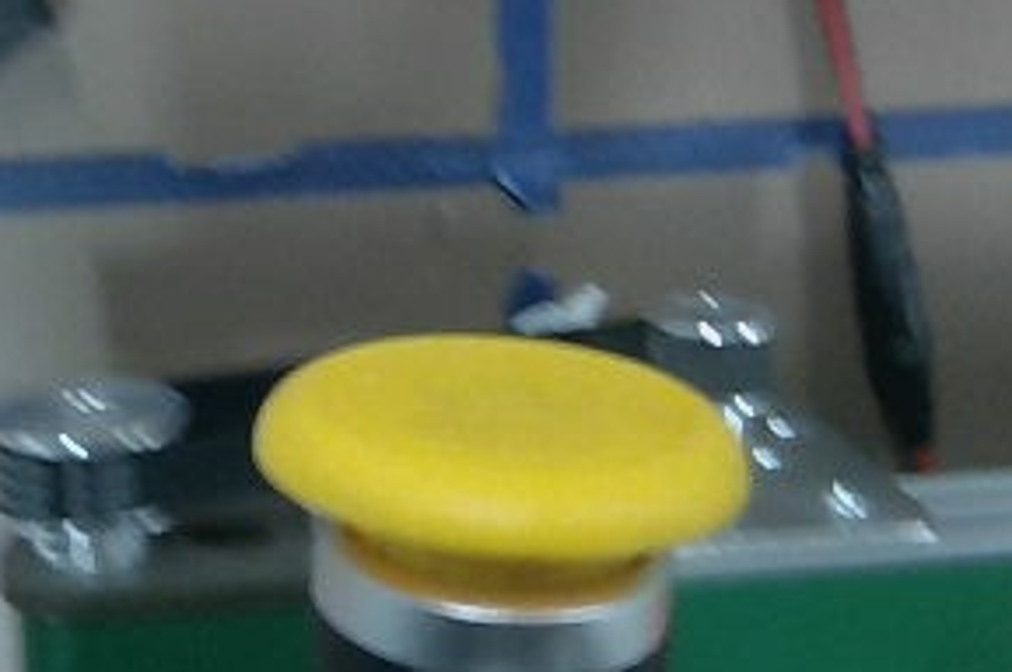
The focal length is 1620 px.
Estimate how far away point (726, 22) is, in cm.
27.0
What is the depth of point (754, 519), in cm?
20.9
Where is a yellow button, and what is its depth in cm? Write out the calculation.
Pixel: (491, 460)
Endpoints: (257, 460), (744, 460)
Size in pixels = 744 - 257 = 487 px
Physical size ~ 3.8 cm
Depth = focal length * physical size / size in pixels = 1620 * 3.8 / 487 = 12.6 cm
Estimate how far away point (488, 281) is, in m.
0.27
